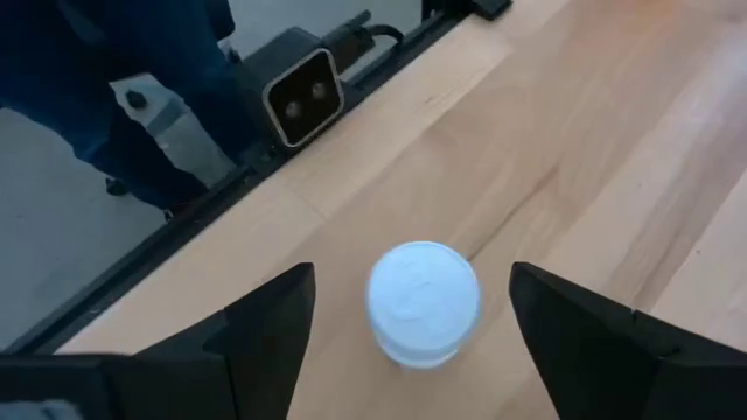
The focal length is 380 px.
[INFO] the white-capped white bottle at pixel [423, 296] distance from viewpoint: 0.11 m
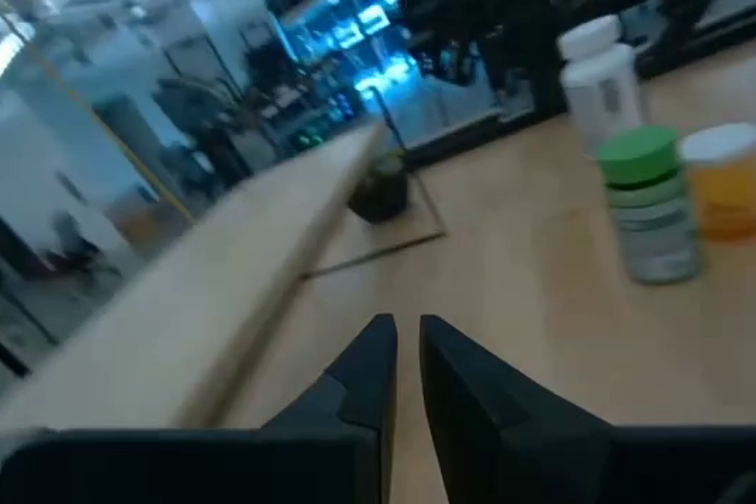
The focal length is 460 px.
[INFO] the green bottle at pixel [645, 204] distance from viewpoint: 0.27 m
